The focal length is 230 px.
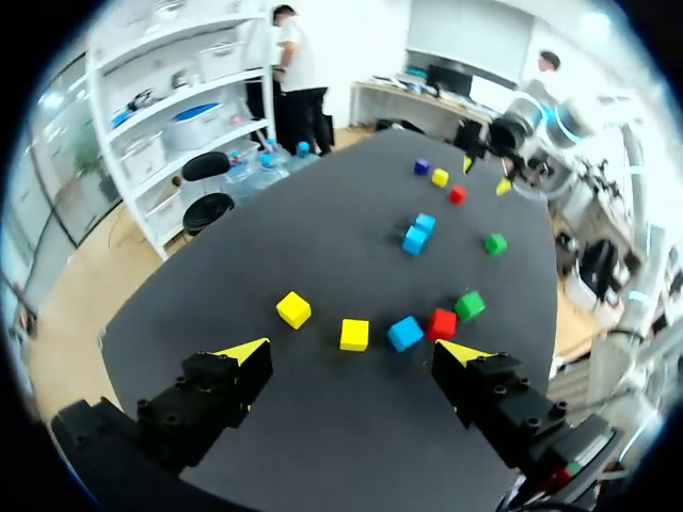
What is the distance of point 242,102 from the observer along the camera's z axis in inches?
54.31

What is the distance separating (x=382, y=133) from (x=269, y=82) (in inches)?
42.22

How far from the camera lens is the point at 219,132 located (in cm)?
107.6

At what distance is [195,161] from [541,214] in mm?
1548

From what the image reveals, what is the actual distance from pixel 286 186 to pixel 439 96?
96.69 inches

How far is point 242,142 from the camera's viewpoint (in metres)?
1.486

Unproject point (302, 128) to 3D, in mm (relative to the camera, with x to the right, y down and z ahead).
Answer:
(-337, -908, 1322)

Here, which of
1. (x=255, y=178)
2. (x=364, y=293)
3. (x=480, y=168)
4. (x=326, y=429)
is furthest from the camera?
(x=255, y=178)

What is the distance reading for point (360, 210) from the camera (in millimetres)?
433

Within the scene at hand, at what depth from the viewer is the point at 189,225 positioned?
91.9 cm

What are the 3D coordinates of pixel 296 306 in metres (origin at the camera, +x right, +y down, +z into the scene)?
(-0.068, 0.056, 0.265)

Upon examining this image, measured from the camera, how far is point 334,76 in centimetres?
199.0

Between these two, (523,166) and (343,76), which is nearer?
(523,166)

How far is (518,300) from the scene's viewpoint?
31.8 centimetres

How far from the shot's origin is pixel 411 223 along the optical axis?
42.0cm

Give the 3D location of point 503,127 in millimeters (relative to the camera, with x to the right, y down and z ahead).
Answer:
(323, -285, 334)

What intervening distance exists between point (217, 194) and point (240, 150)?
55.2 cm

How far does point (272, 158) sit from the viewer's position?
1304 millimetres

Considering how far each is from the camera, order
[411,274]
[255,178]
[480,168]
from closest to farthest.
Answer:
[411,274] < [480,168] < [255,178]

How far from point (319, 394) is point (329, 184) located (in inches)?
16.61

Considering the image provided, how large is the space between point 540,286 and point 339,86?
290.6 cm

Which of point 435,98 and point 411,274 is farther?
point 435,98

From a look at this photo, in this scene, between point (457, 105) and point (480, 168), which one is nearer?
point (480, 168)
